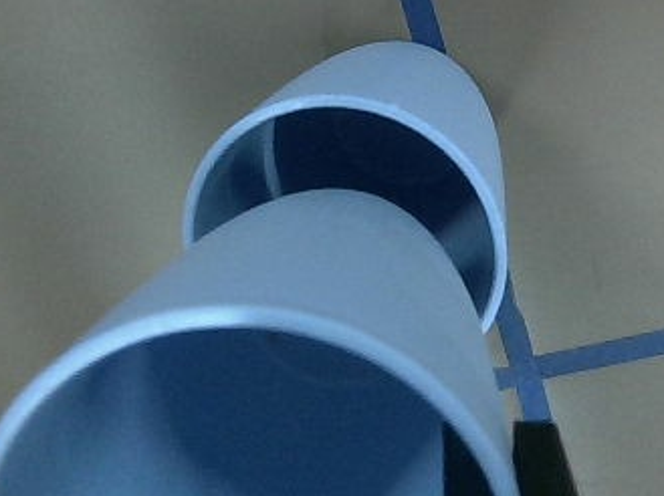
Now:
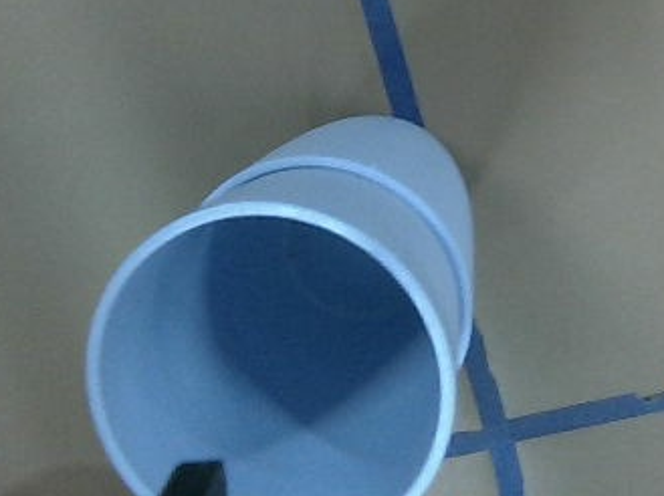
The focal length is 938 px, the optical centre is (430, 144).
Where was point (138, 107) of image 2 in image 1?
[142, 34]
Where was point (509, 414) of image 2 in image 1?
[537, 351]
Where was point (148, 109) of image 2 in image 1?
[153, 36]
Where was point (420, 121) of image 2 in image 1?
[443, 48]
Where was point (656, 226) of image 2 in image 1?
out of view
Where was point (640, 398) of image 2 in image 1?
out of view
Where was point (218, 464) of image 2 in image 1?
on the gripper
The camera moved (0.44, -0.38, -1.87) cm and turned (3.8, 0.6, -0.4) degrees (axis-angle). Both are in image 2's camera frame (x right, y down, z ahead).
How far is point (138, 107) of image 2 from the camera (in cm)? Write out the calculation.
Same point in image 1: (142, 34)
Lens distortion: small
Corrected for the turn = (142, 34) rotated by (-3.8, -0.6, 0.4) degrees = (133, 94)
Shift in y = 94 - 107 = -13 px
Pixels from centre = 94 - 144 = -50 px
Depth = (focal length * move down - pixels from centre * move ahead) / shift = (938 * (-0.38) - (-50) * (-1.87)) / (-13) = (-356.44 - 93.5) / (-13) = -449.94 / (-13) = 34.6 cm
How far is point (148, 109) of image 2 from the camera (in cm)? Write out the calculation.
Same point in image 1: (153, 36)
Lens distortion: small
Corrected for the turn = (153, 36) rotated by (-3.8, -0.6, 0.4) degrees = (144, 96)
Shift in y = 96 - 109 = -13 px
Pixels from centre = 96 - 144 = -48 px
Depth = (focal length * move down - pixels from centre * move ahead) / shift = (938 * (-0.38) - (-48) * (-1.87)) / (-13) = (-356.44 - 89.76) / (-13) = -446.2 / (-13) = 34.3 cm
